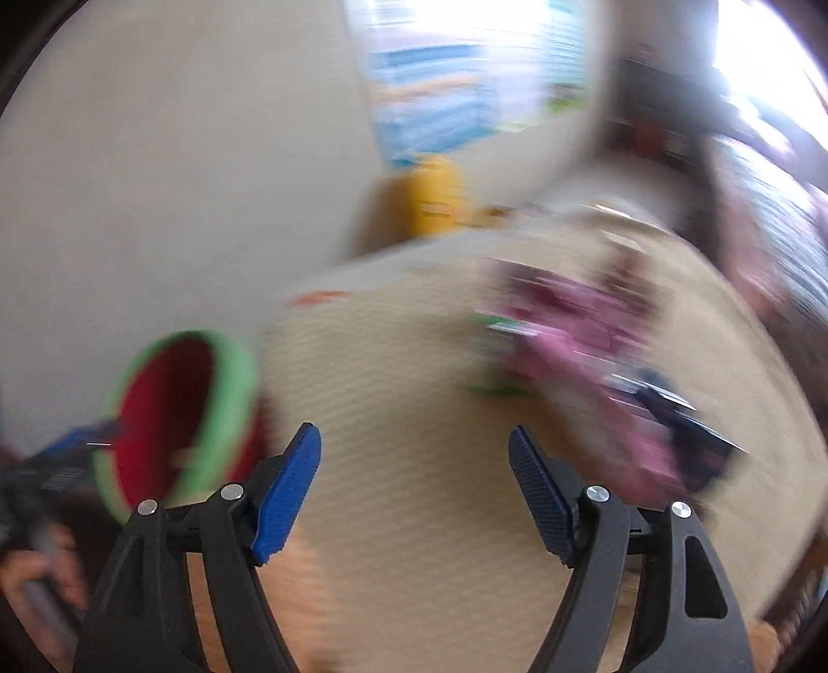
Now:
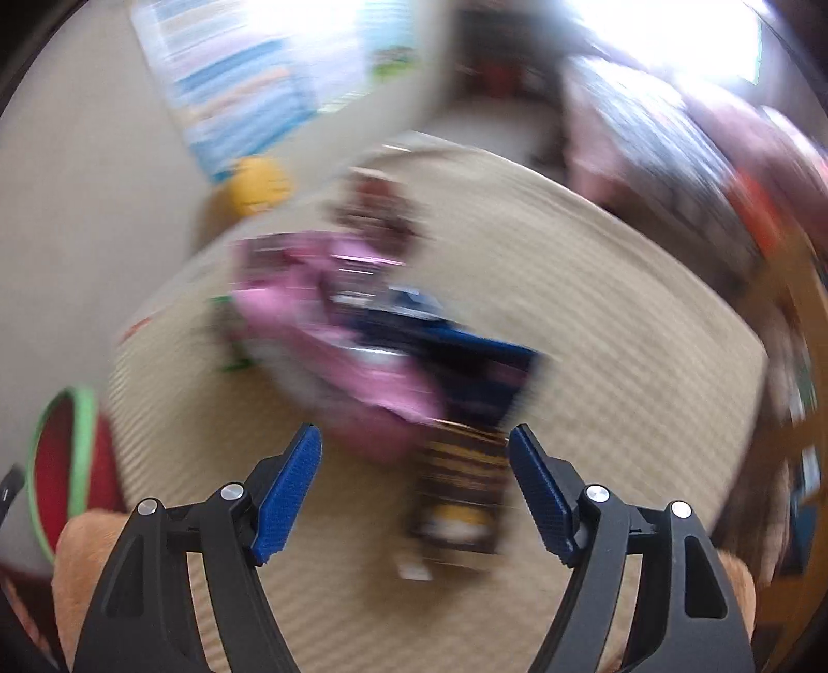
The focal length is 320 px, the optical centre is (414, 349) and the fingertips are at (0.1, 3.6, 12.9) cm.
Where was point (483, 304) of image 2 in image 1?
[691, 395]
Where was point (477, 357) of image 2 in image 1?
[696, 441]
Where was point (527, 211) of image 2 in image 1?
[718, 320]
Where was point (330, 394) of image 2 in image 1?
[616, 451]
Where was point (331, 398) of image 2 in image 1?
[616, 455]
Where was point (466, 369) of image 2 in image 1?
[690, 449]
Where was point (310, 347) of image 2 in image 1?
[607, 405]
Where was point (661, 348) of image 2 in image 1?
[779, 459]
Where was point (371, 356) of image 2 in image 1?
[643, 425]
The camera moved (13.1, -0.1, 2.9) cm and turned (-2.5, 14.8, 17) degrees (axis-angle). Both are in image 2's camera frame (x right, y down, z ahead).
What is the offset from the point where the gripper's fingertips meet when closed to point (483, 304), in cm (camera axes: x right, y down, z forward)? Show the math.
Match in image 1: (691, 395)
Lens distortion: too large to triangulate
Estimated depth ~ 21.5 cm
Right of the camera = (x - centre x) * depth / focal length = (483 - 414) * 21.5 / 320 = 4.6 cm
Down from the camera = (y - centre y) * depth / focal length = (304 - 349) * 21.5 / 320 = -3.0 cm
Offset = (right, down, depth) - fingertips = (4.6, -3.0, 21.5) - (0.1, 3.6, 12.9) = (4.5, -6.6, 8.6) cm
Between the fingers? no
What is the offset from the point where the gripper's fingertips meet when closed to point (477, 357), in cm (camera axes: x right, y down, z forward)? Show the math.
Match in image 1: (696, 441)
Lens distortion: too large to triangulate
Estimated depth ~ 15.5 cm
Right of the camera = (x - centre x) * depth / focal length = (477 - 414) * 15.5 / 320 = 3.1 cm
Down from the camera = (y - centre y) * depth / focal length = (357 - 349) * 15.5 / 320 = 0.4 cm
Offset = (right, down, depth) - fingertips = (3.1, 0.4, 15.5) - (0.1, 3.6, 12.9) = (3.0, -3.2, 2.6) cm
Between the fingers? no
